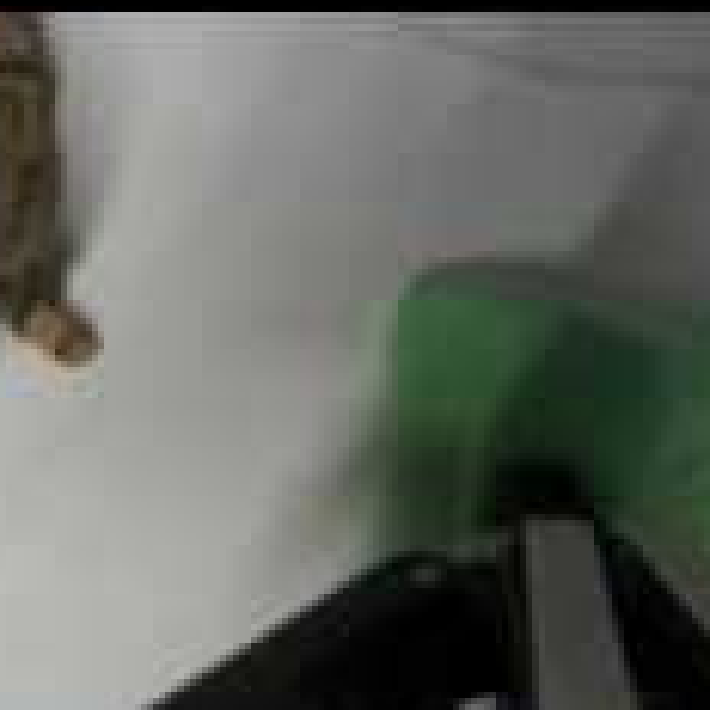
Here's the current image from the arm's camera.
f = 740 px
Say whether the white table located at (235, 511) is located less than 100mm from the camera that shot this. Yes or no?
no
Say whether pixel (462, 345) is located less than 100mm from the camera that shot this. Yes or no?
no
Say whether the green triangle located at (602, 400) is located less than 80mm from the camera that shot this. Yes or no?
no
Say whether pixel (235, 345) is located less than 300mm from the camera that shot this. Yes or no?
yes
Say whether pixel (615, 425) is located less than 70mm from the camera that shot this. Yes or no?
no
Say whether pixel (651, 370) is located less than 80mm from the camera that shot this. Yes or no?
no
